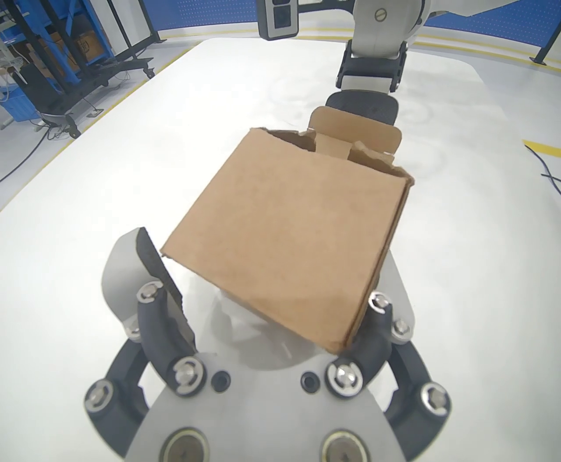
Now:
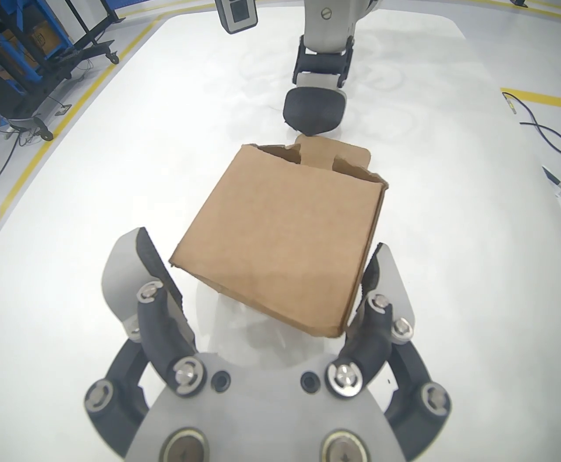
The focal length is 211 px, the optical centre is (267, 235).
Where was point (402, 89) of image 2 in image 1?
[426, 125]
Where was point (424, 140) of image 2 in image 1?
[448, 173]
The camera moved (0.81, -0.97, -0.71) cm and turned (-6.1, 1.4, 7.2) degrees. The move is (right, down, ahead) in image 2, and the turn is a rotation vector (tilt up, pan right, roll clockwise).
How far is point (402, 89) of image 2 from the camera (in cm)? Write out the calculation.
Same point in image 1: (426, 125)
Lens distortion: too large to triangulate
Estimated depth: about 25.6 cm
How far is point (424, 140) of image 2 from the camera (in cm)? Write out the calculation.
Same point in image 1: (448, 173)
Lens distortion: too large to triangulate
Estimated depth: about 21.7 cm
